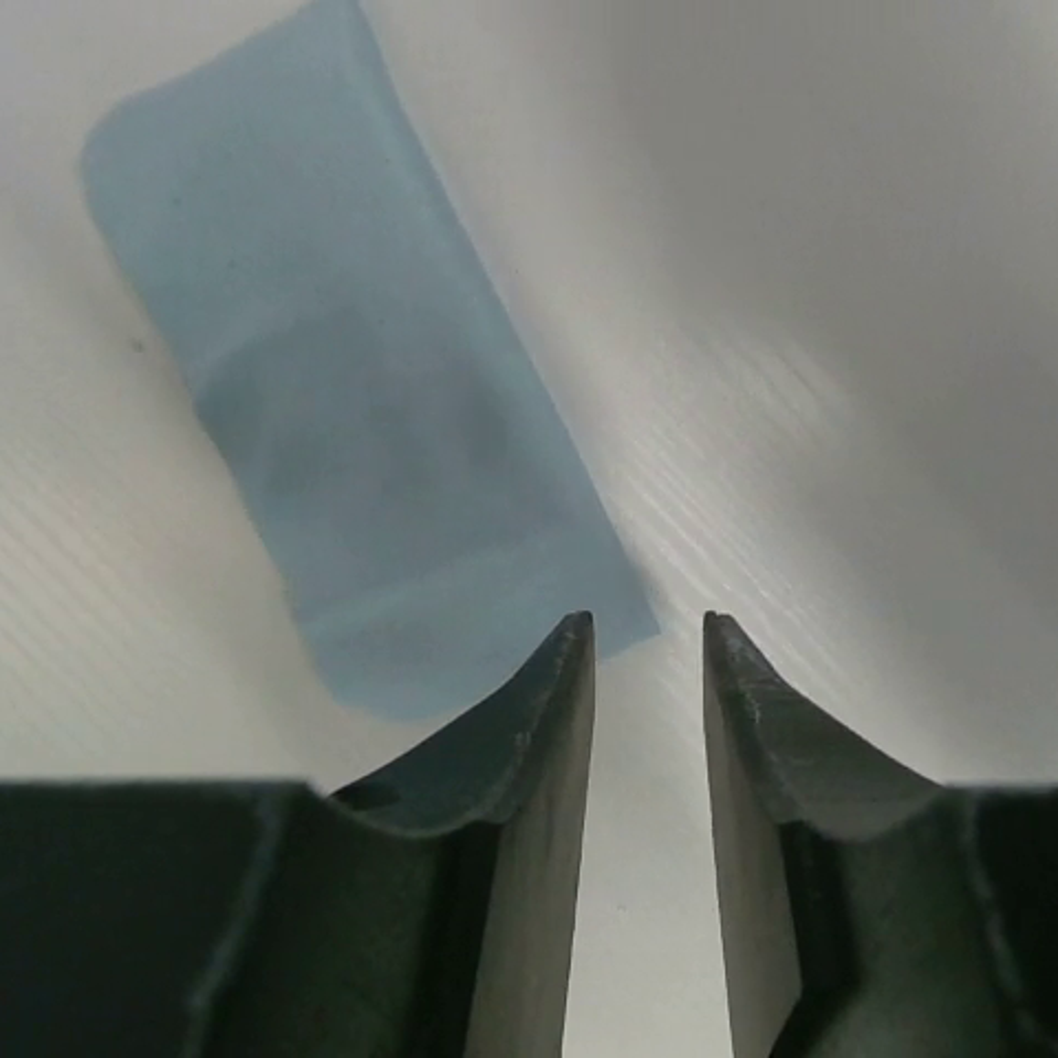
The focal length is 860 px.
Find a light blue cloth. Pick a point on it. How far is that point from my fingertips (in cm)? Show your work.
Where the fingertips would meet: at (646, 638), depth ≈ 14.9 cm
Light blue cloth: at (270, 208), depth ≈ 17.1 cm
Forward = object depth - fingertip depth = 17.1 - 14.9 = 2.2 cm
Right of the fingertips ≈ -7.6 cm
Down from the fingertips ≈ -8.3 cm
Distance = sqrt(forward^2 + right^2 + down^2) = sqrt(2.2^2 + (-7.6)^2 + (-8.3)^2) = 11.5 cm
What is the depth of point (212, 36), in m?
0.166
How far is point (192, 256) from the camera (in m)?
0.172
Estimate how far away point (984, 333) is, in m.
0.177
